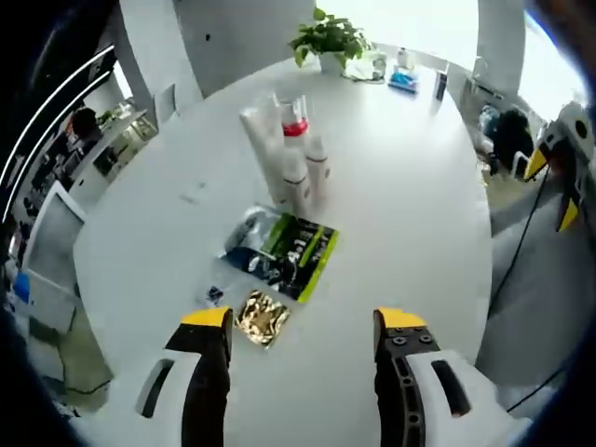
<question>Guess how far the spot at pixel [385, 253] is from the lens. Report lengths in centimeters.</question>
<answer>25.8 centimeters</answer>
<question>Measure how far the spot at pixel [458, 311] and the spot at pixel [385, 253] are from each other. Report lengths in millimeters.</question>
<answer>148 millimeters</answer>
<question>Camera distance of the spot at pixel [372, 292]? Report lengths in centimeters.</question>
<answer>23.2 centimeters</answer>
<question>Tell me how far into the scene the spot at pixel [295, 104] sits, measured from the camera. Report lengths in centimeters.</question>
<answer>21.4 centimeters</answer>
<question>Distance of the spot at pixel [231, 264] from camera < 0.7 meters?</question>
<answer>Yes</answer>
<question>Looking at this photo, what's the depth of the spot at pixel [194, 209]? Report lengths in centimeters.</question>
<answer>34.9 centimeters</answer>
